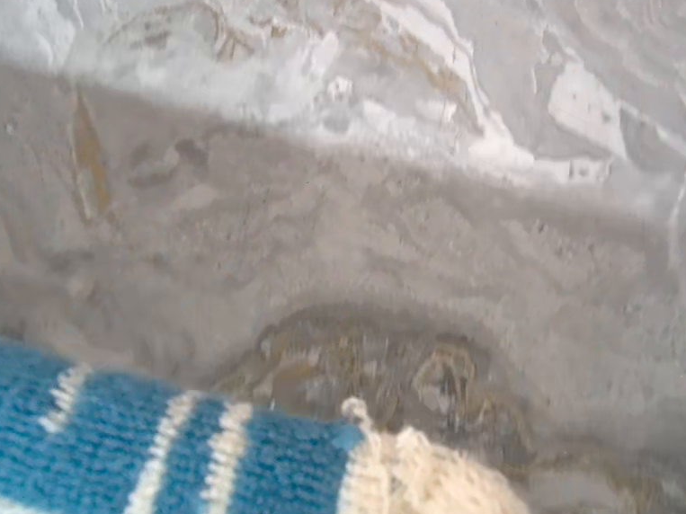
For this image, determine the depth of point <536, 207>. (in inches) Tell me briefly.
Point <536, 207> sits 7.7 in from the camera.
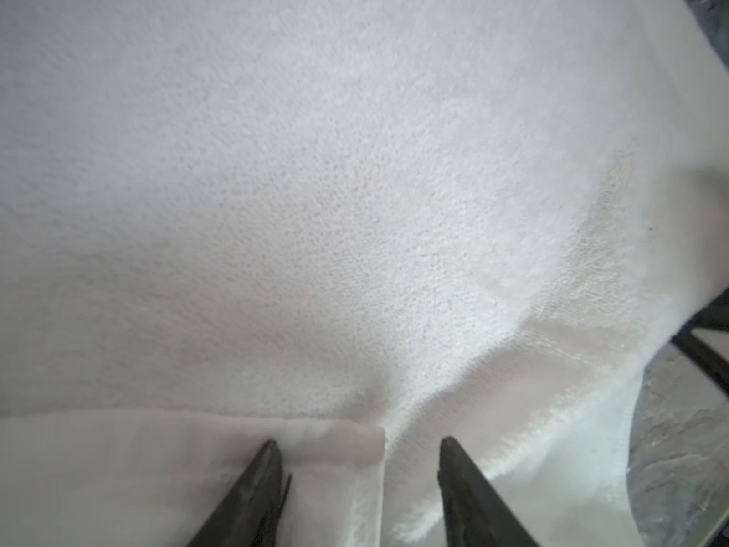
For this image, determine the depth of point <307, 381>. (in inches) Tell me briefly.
Point <307, 381> sits 3.8 in from the camera.
